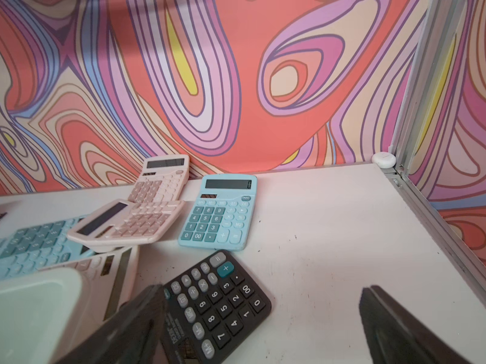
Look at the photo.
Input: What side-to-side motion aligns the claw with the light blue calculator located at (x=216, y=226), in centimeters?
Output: I'd say 8.8 cm left.
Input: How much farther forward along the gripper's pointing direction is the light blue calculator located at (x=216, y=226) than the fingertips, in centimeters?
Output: Approx. 21.8 cm.
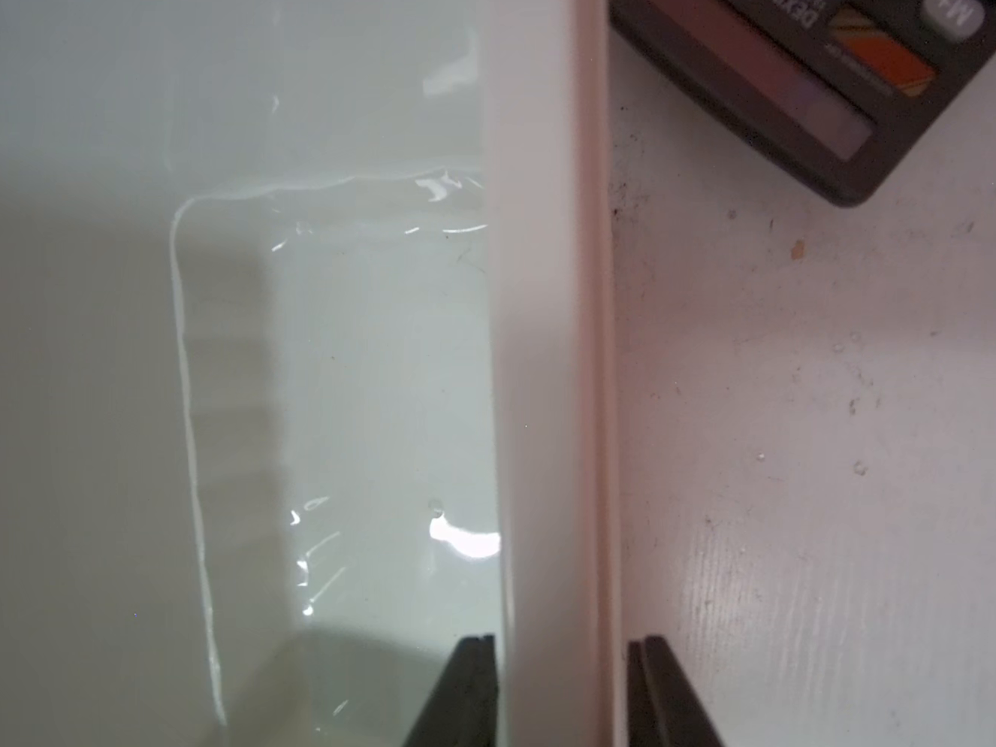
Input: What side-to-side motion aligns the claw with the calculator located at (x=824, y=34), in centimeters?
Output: I'd say 7.3 cm right.
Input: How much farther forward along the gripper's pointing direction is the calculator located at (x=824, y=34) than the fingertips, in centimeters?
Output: Approx. 11.4 cm.
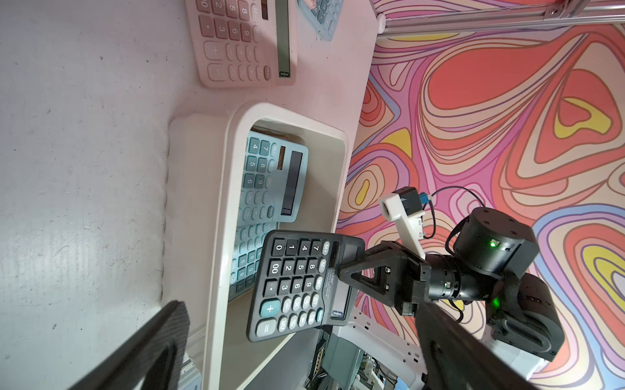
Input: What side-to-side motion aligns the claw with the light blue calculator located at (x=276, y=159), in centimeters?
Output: I'd say 5.3 cm left.
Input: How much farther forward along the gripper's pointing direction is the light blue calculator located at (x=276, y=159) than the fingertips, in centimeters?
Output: Approx. 23.8 cm.
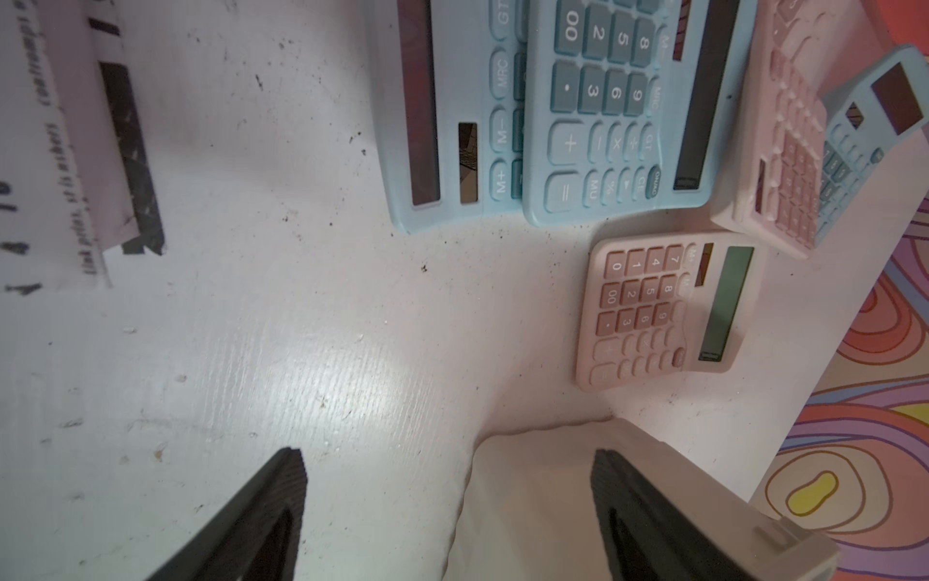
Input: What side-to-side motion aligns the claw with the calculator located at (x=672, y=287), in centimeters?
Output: I'd say 15.7 cm right.
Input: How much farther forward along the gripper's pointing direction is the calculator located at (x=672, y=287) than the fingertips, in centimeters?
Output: Approx. 15.8 cm.
